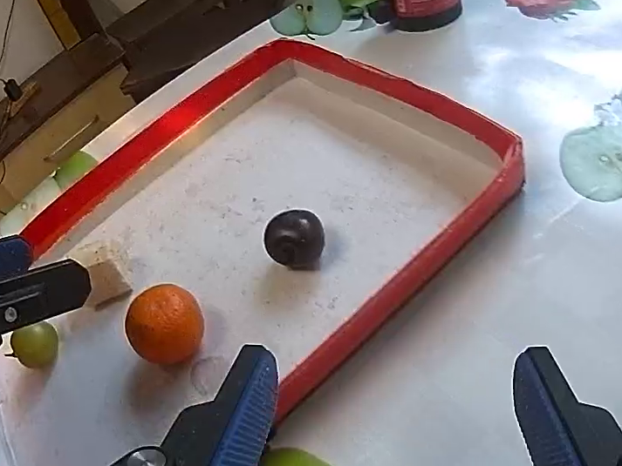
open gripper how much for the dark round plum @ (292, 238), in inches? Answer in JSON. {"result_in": 1.1}
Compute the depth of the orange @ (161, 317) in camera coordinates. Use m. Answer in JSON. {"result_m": 0.211}
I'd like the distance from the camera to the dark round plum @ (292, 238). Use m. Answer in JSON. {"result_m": 0.235}
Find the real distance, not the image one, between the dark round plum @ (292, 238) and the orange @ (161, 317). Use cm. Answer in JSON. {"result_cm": 6.8}
